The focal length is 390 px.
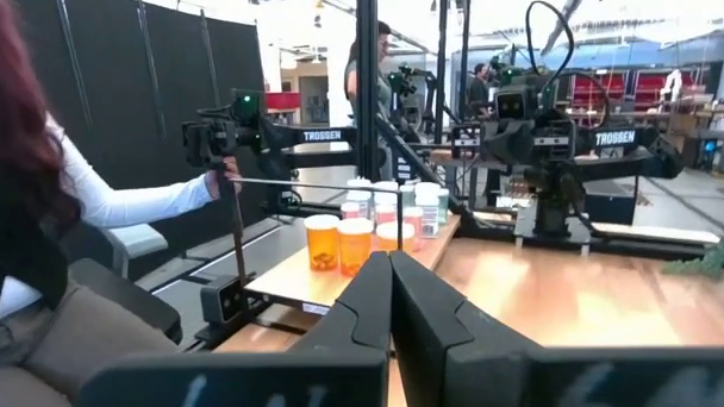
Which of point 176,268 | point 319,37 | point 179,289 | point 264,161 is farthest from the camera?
point 319,37

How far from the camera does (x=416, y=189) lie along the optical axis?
2.072 feet

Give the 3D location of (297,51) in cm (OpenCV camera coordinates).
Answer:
(-75.4, -176.0, 445.0)

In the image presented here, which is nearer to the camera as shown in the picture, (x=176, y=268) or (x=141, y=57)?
(x=141, y=57)

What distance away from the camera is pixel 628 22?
4.470 metres

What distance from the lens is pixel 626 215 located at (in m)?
2.009

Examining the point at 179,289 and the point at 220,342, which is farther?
the point at 179,289

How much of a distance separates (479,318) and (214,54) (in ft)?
10.243

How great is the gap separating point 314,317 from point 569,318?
12.46 inches

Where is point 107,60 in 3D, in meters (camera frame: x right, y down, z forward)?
(-1.395, -0.787, 2.082)

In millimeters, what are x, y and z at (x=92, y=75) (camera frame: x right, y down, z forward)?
(-1430, -679, 2012)

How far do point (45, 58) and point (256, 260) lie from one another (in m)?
1.611

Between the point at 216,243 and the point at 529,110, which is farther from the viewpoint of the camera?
the point at 216,243

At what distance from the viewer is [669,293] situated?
0.532 metres

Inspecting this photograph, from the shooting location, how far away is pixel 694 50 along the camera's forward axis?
4.695m

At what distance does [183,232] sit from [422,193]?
2768 millimetres

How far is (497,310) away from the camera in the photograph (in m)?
0.497

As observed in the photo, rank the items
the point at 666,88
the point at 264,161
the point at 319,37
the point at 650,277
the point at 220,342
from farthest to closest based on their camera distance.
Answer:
the point at 666,88
the point at 319,37
the point at 264,161
the point at 650,277
the point at 220,342

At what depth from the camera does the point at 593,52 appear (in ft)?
15.780

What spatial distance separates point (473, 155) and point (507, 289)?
9.19 inches

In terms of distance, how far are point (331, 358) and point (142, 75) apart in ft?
8.903

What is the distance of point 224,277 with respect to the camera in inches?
18.48

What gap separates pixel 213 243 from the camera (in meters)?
3.307
